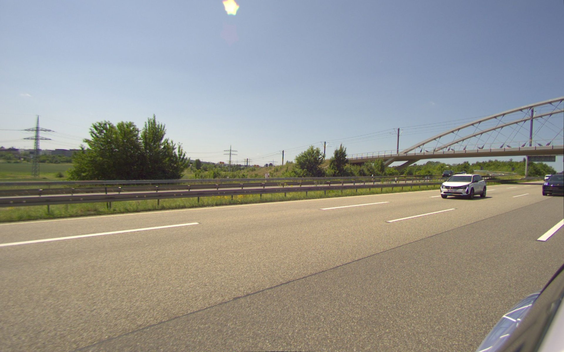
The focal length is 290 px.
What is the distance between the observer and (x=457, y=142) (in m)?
71.5

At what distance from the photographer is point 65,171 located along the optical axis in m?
29.0

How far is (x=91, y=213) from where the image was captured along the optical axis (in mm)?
11217

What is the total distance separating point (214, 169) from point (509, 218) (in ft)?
103

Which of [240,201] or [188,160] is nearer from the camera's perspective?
[240,201]

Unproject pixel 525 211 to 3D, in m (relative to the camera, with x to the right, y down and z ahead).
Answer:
(10.19, 1.54, 12.01)

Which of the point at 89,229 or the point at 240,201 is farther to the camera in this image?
the point at 240,201

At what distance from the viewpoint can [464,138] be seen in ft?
228

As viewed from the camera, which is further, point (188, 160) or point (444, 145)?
point (444, 145)

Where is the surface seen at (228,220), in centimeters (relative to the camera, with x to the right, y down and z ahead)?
(-169, 154, 982)

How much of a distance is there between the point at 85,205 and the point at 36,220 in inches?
83.7

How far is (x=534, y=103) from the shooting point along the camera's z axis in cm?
5071

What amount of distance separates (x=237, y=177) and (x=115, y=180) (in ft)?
50.7

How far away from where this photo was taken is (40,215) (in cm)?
1036

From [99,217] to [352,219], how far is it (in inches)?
356

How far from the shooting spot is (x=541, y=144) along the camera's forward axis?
191 feet

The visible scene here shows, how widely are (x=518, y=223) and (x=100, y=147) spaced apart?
31.5m

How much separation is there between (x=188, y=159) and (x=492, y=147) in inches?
2193

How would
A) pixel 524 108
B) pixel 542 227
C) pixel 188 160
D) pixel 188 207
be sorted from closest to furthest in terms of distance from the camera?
pixel 542 227, pixel 188 207, pixel 188 160, pixel 524 108

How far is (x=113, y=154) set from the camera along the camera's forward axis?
30.7 metres

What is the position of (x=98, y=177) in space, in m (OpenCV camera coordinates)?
(-19.28, 0.46, 31.32)

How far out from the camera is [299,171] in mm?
45748

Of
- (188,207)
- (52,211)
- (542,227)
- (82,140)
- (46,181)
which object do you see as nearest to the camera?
(542,227)
